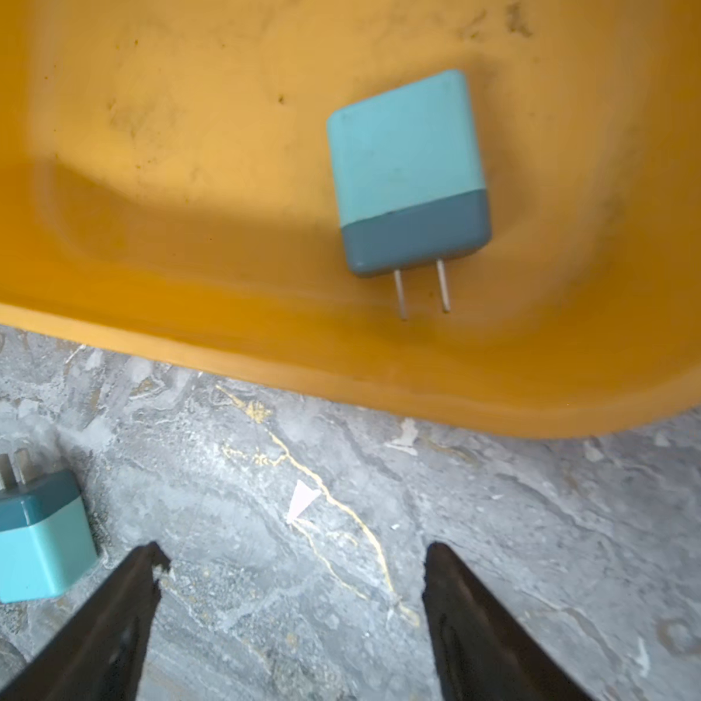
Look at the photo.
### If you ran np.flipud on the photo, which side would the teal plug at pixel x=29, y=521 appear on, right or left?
left

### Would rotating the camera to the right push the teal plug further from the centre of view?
yes

